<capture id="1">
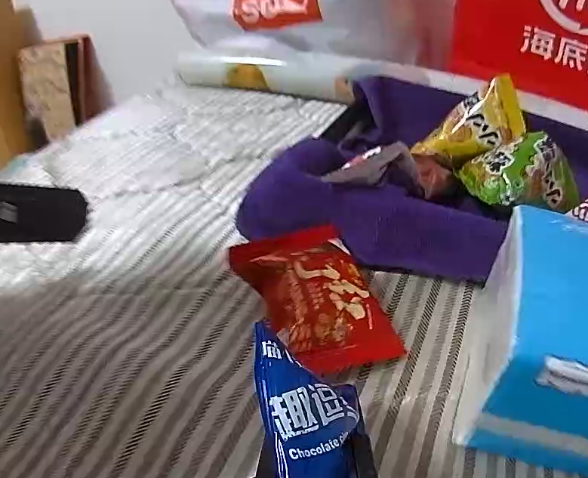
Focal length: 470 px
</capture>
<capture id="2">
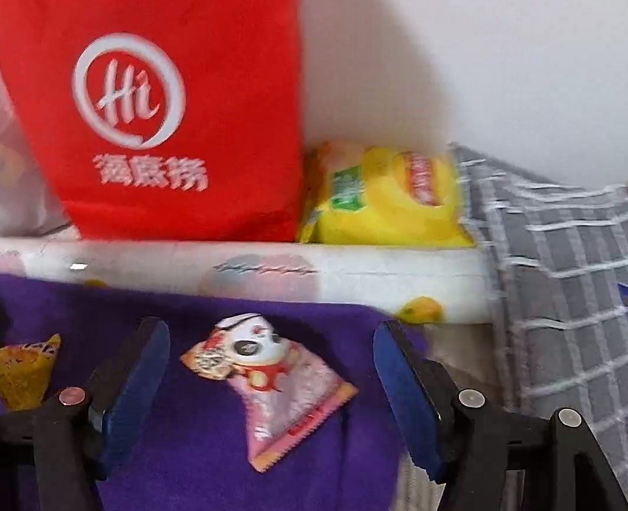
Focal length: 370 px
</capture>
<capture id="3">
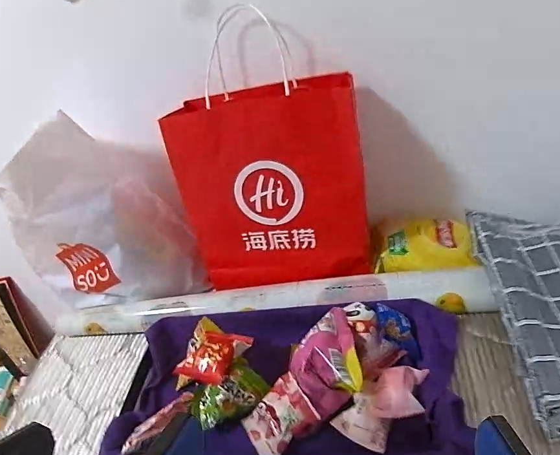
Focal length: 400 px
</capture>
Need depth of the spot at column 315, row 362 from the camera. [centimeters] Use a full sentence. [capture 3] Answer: Looking through the camera, the spot at column 315, row 362 is about 34.7 cm away.
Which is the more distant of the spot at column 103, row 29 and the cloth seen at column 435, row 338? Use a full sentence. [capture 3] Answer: Comparing the spot at column 103, row 29 with the cloth seen at column 435, row 338, the object at greater depth is the spot at column 103, row 29.
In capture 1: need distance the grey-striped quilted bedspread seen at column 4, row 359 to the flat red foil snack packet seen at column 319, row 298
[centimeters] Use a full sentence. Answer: The actual distance between the grey-striped quilted bedspread seen at column 4, row 359 and the flat red foil snack packet seen at column 319, row 298 is close to 14.6 cm.
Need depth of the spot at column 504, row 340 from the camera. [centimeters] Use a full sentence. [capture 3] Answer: From where the picture was taken, the spot at column 504, row 340 is about 39.3 cm away.
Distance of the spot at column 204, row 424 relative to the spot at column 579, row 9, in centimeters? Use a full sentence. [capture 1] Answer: The estimated distance from the spot at column 204, row 424 to the spot at column 579, row 9 is 43.6 cm.
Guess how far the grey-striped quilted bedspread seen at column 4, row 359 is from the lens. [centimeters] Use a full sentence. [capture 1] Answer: The z-distance from the camera to the grey-striped quilted bedspread seen at column 4, row 359 is 17.9 cm.
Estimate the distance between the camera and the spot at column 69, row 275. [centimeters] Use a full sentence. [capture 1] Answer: The spot at column 69, row 275 sits 22.8 cm from the camera.
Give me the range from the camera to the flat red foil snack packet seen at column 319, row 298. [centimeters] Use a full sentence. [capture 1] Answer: The distance between the camera and the flat red foil snack packet seen at column 319, row 298 comes out to 17.9 cm.
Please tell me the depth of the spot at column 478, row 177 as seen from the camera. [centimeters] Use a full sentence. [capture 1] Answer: Looking through the camera, the spot at column 478, row 177 is about 25.1 cm away.
